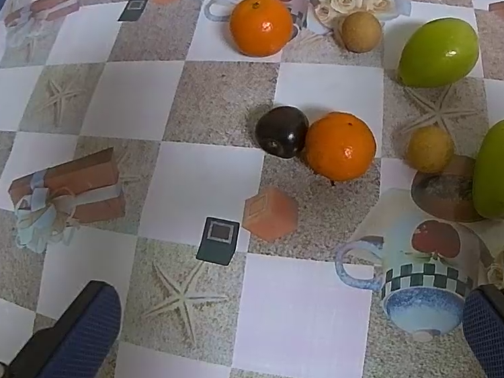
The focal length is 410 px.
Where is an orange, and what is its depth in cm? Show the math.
Pixel: (342, 146)
Edges: (308, 130), (372, 163)
Span in the image = √((372 − 308)² + (163 − 130)²) = 72 px
Physical span ≈ 3.6 cm
Distance = focal length × physical span / span in the image = 410 × 3.6 / 72 = 20.5 cm
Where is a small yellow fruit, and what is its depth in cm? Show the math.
Pixel: (432, 143)
Edges: (429, 125), (429, 172)
Span in the image = 172 − 125 = 47 px
Physical span ≈ 2.5 cm
Distance = focal length × physical span / span in the image = 410 × 2.5 / 47 = 21.8 cm
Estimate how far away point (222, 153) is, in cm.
23.9
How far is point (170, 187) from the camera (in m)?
0.234
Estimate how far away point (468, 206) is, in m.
0.209
